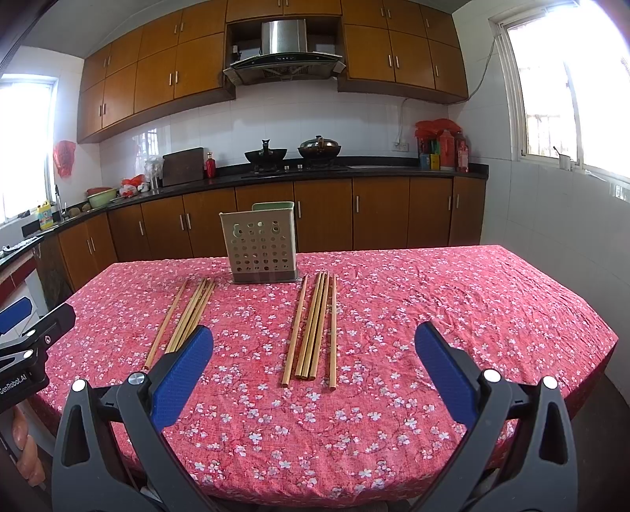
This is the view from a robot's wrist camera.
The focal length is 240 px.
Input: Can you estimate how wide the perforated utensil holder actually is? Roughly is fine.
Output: That'd be about 13 cm.
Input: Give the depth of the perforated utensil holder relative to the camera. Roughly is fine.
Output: Roughly 43 cm from the viewpoint.
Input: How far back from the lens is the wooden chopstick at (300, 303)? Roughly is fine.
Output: The wooden chopstick at (300, 303) sits about 39 cm away.
